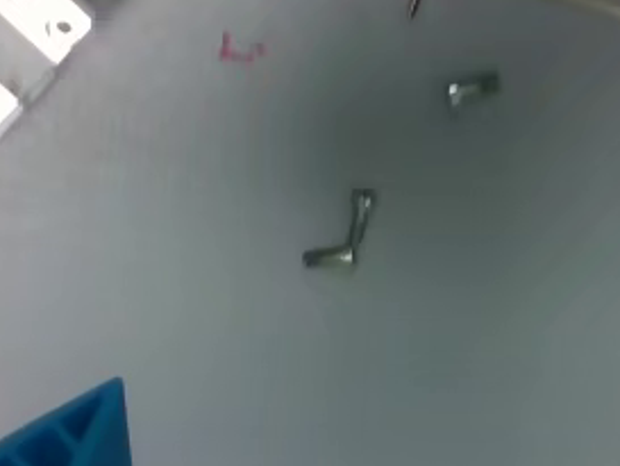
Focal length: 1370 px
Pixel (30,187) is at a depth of 14.8 inches.
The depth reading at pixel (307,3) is 14.1 inches.
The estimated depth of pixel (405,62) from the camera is 14.2 inches.
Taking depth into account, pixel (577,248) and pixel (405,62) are 2.8 inches apart.
